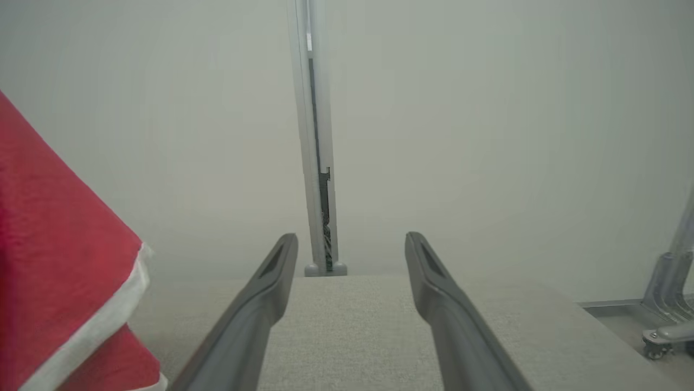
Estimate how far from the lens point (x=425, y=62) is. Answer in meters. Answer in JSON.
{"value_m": 0.566}
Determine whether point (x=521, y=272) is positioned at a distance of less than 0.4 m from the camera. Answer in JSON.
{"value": false}
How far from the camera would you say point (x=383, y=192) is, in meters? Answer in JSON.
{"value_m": 0.640}
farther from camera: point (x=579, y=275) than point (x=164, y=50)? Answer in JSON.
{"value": true}
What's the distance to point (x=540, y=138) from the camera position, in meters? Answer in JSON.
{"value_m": 0.592}
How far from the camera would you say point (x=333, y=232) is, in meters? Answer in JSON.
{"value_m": 0.673}
